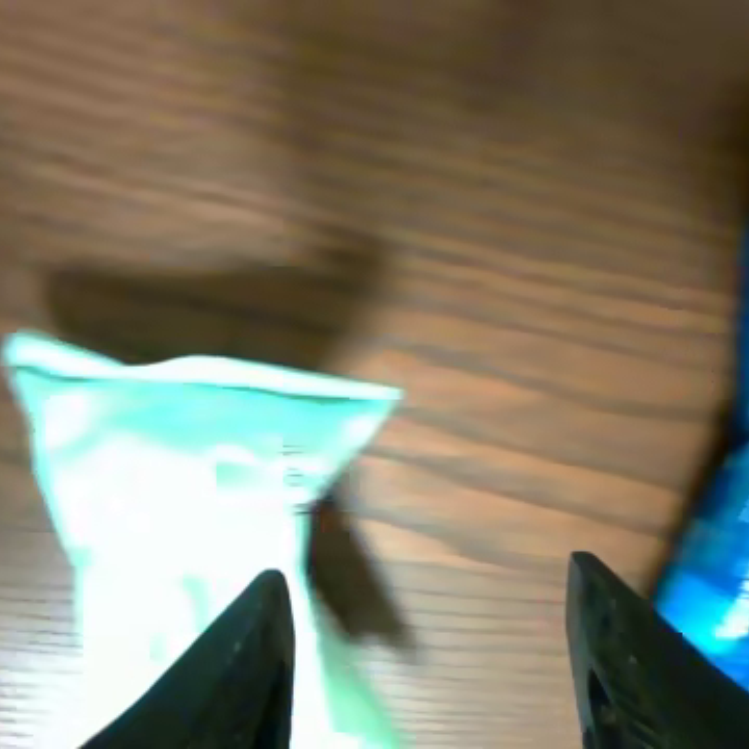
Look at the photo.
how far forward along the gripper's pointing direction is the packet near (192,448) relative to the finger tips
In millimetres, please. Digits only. 69
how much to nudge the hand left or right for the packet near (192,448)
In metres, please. 0.05 to the left
